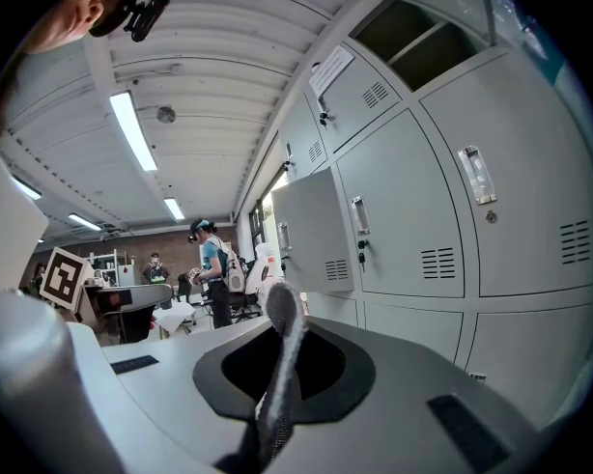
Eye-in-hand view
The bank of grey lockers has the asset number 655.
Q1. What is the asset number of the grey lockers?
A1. Asset number 655

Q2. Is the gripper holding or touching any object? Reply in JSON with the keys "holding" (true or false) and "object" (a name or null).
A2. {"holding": false, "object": null}

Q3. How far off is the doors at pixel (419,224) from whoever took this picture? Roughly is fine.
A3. 26cm

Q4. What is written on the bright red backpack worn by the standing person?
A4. The standing person's backpack is not bright red; it is a pale, whitish colour.

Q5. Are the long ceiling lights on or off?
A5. They are on.

